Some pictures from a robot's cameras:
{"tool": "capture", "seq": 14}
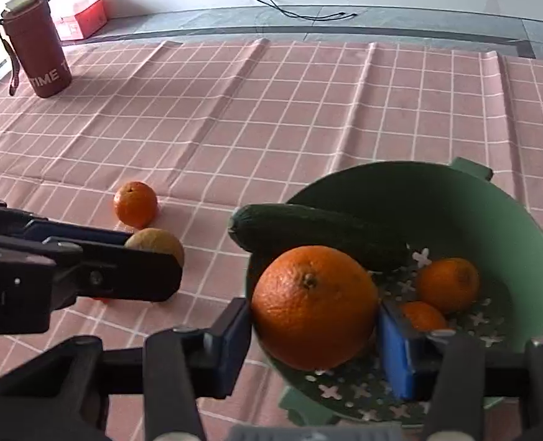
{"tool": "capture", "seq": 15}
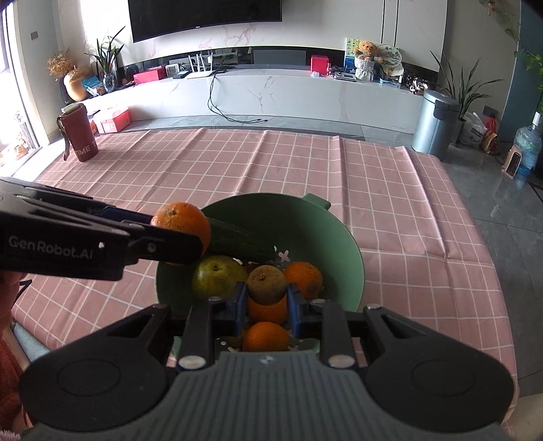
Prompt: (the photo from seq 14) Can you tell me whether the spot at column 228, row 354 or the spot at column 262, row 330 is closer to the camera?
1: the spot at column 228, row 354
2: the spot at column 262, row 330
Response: 1: the spot at column 228, row 354

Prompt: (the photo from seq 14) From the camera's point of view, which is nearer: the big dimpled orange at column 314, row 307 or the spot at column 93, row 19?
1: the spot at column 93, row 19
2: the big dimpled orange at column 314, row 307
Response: 2: the big dimpled orange at column 314, row 307

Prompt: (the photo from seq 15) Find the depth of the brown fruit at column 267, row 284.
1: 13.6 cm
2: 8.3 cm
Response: 1: 13.6 cm

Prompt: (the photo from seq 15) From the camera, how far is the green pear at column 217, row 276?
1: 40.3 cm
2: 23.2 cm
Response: 2: 23.2 cm

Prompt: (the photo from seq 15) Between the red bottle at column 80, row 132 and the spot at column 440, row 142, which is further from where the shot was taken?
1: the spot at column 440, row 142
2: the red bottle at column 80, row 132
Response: 1: the spot at column 440, row 142

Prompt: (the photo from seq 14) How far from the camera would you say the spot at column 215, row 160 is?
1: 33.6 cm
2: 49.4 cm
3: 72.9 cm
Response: 2: 49.4 cm

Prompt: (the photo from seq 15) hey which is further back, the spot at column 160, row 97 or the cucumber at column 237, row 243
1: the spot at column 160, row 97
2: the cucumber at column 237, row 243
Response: 1: the spot at column 160, row 97

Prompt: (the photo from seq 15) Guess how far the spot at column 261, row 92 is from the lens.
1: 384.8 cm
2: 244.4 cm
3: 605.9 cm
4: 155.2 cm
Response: 4: 155.2 cm

